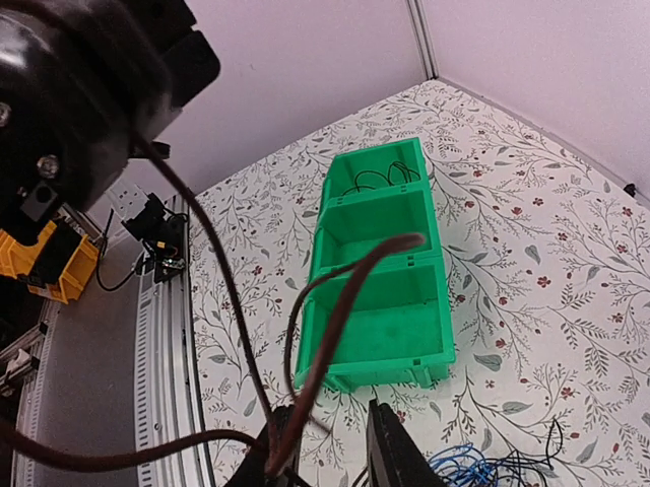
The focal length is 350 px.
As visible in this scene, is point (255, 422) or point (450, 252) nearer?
point (255, 422)

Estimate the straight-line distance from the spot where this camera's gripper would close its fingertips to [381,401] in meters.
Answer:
0.294

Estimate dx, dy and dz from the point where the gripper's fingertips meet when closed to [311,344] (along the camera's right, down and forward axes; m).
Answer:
(-0.018, 0.064, 0.288)

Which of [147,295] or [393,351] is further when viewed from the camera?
[147,295]

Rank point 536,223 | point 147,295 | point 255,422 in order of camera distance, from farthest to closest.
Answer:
point 147,295 > point 536,223 > point 255,422

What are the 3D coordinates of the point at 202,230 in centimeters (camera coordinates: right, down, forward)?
(-26.0, -2.2, 69.7)

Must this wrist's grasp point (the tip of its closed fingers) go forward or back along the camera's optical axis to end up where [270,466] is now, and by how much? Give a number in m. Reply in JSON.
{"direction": "back", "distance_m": 0.030}

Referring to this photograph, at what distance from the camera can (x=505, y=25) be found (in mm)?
502

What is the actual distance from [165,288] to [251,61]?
536mm

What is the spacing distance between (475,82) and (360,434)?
832 millimetres

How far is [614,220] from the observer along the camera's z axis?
37.1 centimetres

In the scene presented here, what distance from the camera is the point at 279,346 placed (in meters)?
0.446

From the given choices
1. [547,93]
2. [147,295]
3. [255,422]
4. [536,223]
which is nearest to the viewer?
[255,422]

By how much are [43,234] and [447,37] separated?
1076 millimetres

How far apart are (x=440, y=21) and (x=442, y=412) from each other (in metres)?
0.807

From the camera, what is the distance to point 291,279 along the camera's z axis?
520 millimetres

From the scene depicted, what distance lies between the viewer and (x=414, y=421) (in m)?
0.323

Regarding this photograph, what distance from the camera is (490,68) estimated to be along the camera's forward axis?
62.4 centimetres

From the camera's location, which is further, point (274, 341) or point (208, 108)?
point (208, 108)

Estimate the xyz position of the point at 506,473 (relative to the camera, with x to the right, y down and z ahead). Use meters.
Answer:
(0.173, 0.223, 0.250)

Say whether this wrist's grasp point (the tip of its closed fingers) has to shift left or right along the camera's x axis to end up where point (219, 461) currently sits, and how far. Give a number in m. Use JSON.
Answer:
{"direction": "left", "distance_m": 0.133}

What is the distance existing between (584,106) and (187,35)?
1.965ft

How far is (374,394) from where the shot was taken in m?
0.359

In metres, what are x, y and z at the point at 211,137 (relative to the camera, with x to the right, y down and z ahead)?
(-0.283, -0.258, 0.801)

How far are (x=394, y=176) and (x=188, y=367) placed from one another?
0.443 m

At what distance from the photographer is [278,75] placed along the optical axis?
0.757 meters

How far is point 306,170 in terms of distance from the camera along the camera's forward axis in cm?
70.5
